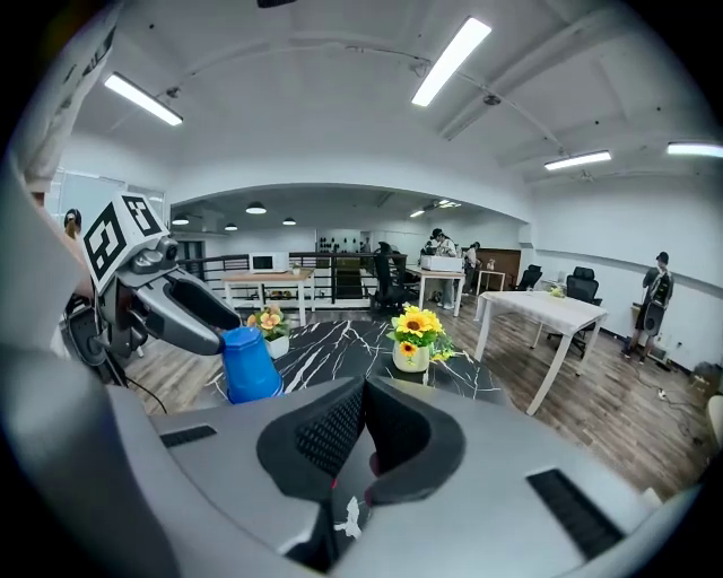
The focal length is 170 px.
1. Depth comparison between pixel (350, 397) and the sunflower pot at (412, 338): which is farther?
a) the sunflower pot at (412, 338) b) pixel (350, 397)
a)
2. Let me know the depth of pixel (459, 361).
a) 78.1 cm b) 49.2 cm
b)
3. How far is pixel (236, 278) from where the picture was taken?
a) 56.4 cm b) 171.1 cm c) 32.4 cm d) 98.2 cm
b)
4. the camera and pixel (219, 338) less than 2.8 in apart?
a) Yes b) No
b)
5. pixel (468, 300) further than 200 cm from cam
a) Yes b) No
a)
